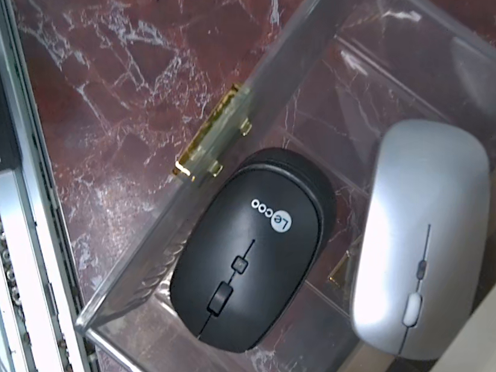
If something is placed just right of the black mouse near (258, 239) in the picture, is it on the side of the black mouse near (258, 239) that faces the silver mouse near (426, 224)?

yes

Scanning the photo from the right edge inward, does the black mouse near (258, 239) show up earlier than the silver mouse near (426, 224)?

no

